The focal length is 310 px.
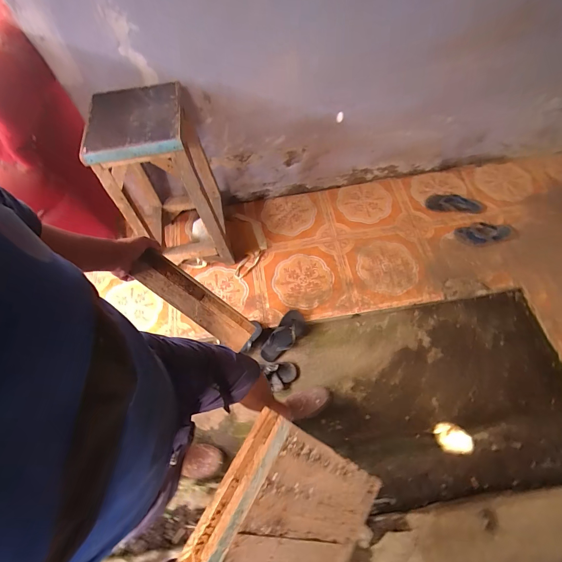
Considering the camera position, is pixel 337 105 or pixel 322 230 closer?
pixel 337 105

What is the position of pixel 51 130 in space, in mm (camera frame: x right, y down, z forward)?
(-711, -467, 955)

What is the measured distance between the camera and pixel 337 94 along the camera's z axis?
1118 mm

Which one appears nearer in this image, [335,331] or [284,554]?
[284,554]

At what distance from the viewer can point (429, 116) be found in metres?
1.39

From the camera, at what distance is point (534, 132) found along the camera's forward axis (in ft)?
5.07

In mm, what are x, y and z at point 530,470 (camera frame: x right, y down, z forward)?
(862, 655, 1063)

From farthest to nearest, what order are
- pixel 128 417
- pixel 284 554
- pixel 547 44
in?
pixel 547 44
pixel 284 554
pixel 128 417

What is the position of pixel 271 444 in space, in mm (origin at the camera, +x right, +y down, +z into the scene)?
(-13, 242, 455)

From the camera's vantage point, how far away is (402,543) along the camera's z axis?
93.3 centimetres

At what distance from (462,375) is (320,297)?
656 mm

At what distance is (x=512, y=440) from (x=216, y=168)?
1598mm

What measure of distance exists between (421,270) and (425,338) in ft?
1.03

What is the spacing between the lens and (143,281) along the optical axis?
67.1 cm

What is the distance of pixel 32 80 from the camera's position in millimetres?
884

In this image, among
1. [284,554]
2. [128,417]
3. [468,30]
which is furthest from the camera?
[468,30]

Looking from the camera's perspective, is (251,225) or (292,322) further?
(251,225)

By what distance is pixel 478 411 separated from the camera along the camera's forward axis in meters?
1.19

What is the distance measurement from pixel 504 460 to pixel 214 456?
102.5 centimetres

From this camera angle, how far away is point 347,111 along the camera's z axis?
1.25 m

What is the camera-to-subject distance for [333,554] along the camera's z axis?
71.7cm

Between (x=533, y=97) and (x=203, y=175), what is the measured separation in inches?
60.98

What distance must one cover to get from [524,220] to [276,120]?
1.30m
